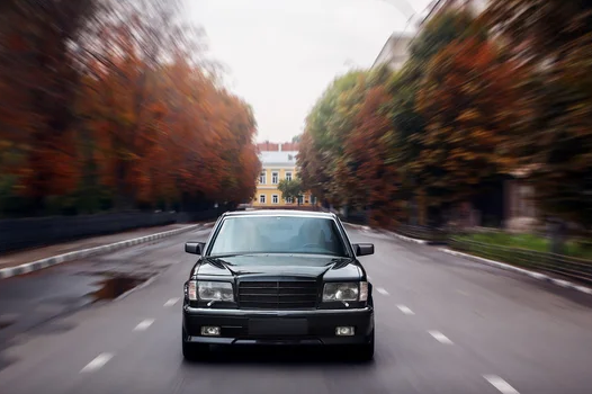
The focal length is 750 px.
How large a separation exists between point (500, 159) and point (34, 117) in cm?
1082

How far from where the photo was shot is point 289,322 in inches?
254

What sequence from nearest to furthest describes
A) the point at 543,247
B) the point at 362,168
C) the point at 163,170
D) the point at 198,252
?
1. the point at 198,252
2. the point at 543,247
3. the point at 163,170
4. the point at 362,168

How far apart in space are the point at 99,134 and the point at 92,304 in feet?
30.6

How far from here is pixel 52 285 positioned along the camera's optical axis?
48.2 ft

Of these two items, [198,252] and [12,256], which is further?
[12,256]

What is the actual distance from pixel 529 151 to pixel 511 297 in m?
2.67

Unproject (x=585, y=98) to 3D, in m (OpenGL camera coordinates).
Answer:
(4.27, 1.45, -11.19)

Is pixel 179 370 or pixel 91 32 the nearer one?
pixel 179 370

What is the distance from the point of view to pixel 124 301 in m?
11.9

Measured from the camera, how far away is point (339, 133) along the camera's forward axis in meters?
58.7

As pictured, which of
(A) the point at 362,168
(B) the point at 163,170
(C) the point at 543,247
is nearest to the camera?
(C) the point at 543,247

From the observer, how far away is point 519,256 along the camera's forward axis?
1951 centimetres

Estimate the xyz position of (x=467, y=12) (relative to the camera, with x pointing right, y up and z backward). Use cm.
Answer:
(703, 755, -3101)

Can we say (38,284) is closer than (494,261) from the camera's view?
Yes

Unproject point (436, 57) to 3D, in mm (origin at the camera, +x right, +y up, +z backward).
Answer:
(5333, 5292, -28767)

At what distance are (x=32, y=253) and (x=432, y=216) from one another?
1807 cm

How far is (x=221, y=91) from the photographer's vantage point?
4611cm

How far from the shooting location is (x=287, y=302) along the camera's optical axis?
259 inches

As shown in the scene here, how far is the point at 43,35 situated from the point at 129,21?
16.2 feet

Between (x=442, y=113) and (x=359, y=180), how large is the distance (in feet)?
64.5

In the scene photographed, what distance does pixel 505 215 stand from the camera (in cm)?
4156

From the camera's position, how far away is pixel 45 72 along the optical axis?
1527cm
